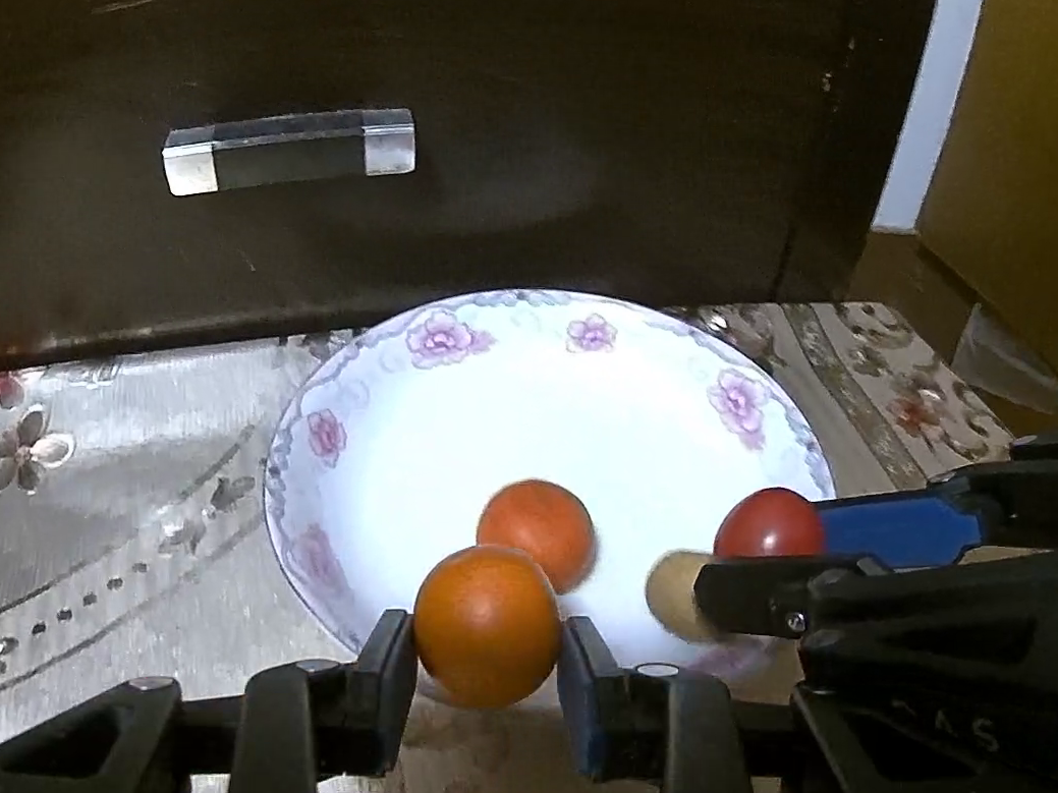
Which is closer to where the photo was taken from, the red tomato-like fruit near column 775, row 522 or the white flowered bowl? Use a full sentence.
In the comparison between the red tomato-like fruit near column 775, row 522 and the white flowered bowl, the closer to the camera is the red tomato-like fruit.
Planning a pinch grasp: is the round orange-yellow fruit near column 486, row 619 narrower than the 2 in finger gap?
yes
What's the range from the camera to the orange-red fruit near column 537, row 518? Use a full sentence.
Seen from the camera, the orange-red fruit near column 537, row 518 lies at a depth of 8.6 in.
What's the camera's distance to the round orange-yellow fruit near column 486, row 619? Use a full sentence.
Measured from the camera, the round orange-yellow fruit near column 486, row 619 is 5.4 in away.
